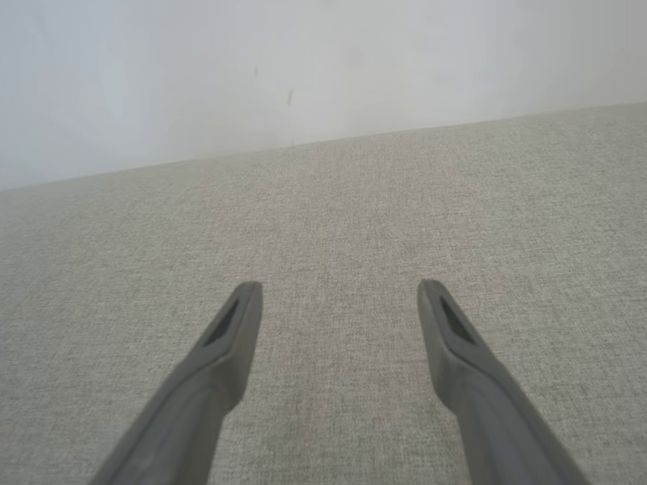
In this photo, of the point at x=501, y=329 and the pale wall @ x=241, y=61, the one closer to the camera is the point at x=501, y=329.
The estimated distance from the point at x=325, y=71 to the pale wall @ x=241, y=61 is 9 cm.
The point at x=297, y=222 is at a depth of 23 cm.
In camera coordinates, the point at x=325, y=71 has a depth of 44 cm.
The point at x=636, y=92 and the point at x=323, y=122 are 36 cm apart.
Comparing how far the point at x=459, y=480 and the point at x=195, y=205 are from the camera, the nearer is the point at x=459, y=480.
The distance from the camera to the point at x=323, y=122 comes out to 48 cm.
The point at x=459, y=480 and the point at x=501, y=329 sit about 6 cm from each other.
